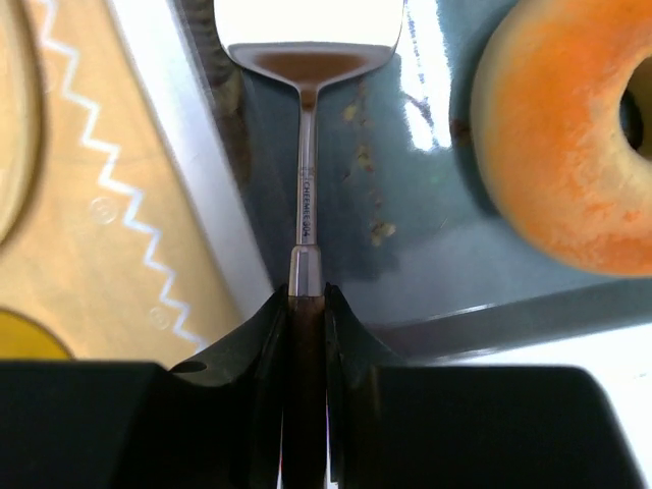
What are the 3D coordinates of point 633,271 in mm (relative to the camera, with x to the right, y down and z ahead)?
(93, 6, 119)

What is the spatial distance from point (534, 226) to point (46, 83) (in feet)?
0.570

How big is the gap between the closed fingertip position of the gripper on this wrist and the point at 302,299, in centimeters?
3.4

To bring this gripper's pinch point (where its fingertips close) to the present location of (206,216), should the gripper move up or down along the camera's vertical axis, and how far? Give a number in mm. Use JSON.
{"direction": "up", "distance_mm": 30}

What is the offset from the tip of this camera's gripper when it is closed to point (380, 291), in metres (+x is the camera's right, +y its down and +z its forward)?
(0.029, 0.001, 0.016)

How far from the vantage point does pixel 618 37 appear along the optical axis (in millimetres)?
96

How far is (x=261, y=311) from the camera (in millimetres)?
115

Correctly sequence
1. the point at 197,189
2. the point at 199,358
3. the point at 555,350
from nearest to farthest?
the point at 199,358, the point at 197,189, the point at 555,350

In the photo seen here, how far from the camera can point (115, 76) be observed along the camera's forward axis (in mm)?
141

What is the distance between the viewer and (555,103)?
4.09 inches

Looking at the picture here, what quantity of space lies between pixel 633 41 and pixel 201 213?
0.472 feet

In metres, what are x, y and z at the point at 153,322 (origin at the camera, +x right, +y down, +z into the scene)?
(-0.076, 0.032, 0.176)

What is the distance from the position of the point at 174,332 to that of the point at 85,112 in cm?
9.5

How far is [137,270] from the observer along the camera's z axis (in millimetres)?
167

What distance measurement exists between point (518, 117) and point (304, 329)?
8.4 centimetres

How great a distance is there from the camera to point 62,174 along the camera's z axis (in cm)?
15.3

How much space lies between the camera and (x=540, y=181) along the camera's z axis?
0.369 ft

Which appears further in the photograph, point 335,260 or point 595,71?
point 335,260

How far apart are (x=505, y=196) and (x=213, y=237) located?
0.109 meters

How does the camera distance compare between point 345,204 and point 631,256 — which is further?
point 345,204

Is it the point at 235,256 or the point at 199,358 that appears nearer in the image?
the point at 199,358

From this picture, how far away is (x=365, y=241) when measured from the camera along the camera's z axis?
6.22 inches

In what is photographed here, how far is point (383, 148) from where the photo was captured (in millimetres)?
145

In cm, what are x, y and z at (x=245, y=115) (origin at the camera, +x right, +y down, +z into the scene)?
(-2.9, -4.8, 14.0)

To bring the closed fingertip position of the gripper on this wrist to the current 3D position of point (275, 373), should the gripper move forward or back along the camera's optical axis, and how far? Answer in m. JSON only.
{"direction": "back", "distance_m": 0.059}

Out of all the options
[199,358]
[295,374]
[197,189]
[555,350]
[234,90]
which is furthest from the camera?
[555,350]

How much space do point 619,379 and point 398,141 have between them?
150 mm
